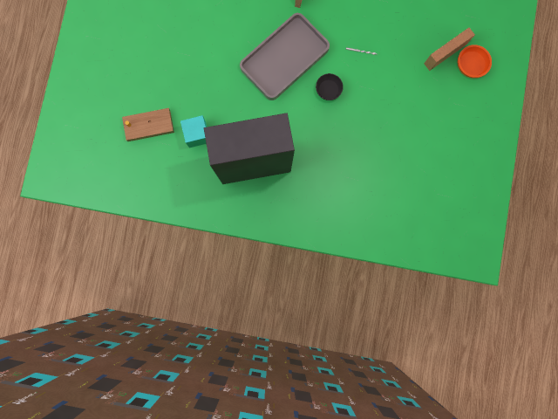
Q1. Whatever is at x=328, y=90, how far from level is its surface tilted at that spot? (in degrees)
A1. 0°

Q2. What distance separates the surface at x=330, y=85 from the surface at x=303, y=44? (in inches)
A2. 4.3 inches

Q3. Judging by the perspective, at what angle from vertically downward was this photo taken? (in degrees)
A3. 6°

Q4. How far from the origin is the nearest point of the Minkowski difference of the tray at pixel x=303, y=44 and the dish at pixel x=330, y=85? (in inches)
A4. 1.3 inches

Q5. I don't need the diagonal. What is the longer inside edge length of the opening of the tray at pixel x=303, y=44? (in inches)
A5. 6.7 inches

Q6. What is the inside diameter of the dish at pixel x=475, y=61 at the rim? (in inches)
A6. 2.5 inches

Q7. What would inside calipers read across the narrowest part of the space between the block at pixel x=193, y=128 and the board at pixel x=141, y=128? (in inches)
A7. 0.9 inches

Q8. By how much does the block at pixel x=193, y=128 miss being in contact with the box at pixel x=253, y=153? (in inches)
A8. 1.1 inches

